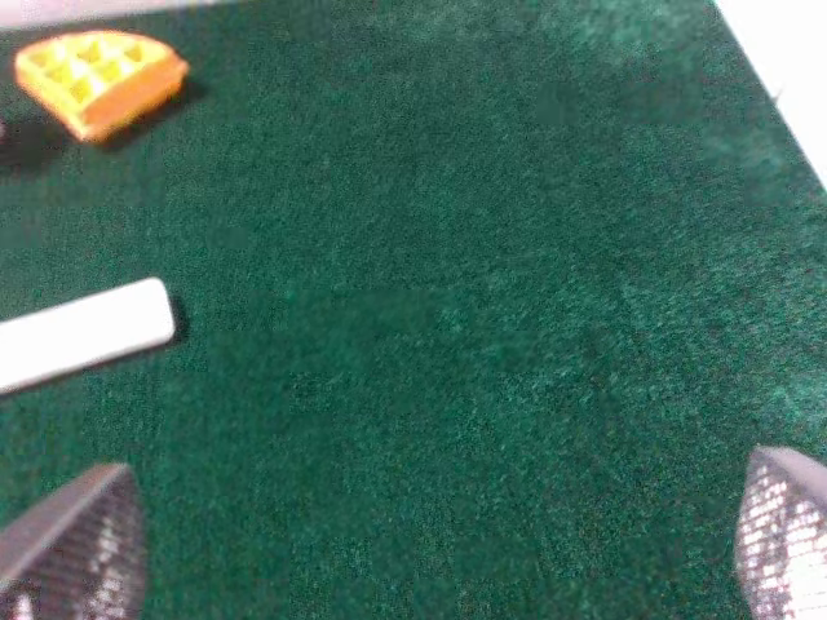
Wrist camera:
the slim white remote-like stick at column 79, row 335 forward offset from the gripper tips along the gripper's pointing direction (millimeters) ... 306
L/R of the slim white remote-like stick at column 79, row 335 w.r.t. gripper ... left
